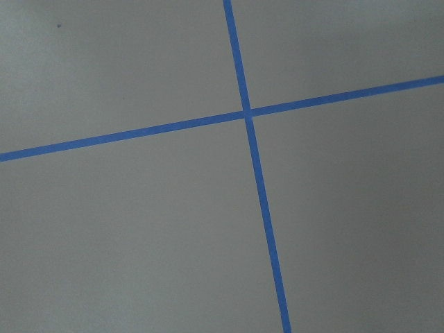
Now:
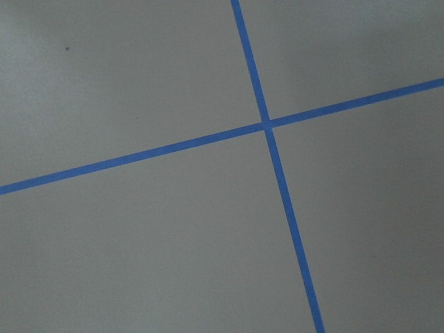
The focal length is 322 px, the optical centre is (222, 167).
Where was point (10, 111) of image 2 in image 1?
[0, 83]
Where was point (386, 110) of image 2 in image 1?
[361, 107]
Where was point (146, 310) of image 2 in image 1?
[121, 281]
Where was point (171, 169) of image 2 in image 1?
[153, 150]
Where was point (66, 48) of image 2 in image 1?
[58, 26]
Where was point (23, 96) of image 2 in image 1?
[13, 70]
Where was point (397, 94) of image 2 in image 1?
[373, 93]
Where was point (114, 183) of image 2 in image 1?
[97, 160]
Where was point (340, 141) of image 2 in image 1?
[316, 133]
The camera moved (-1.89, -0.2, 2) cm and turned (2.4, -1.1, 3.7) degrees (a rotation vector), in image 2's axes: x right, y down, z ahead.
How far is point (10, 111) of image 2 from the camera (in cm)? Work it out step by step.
Same point in image 1: (0, 83)
Lens distortion: small
With the camera's turn undone = (0, 83) rotated by (-2.4, 1.1, -3.7) degrees = (7, 112)
Shift in x = 7 - 10 = -3 px, too small to triangulate
Estimated depth ≈ 39.8 cm
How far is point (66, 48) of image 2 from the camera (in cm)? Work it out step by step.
Same point in image 1: (58, 26)
Lens distortion: small
With the camera's turn undone = (58, 26) rotated by (-2.4, 1.1, -3.7) degrees = (60, 53)
Shift in x = 60 - 66 = -6 px, too small to triangulate
Estimated depth ≈ 40.2 cm
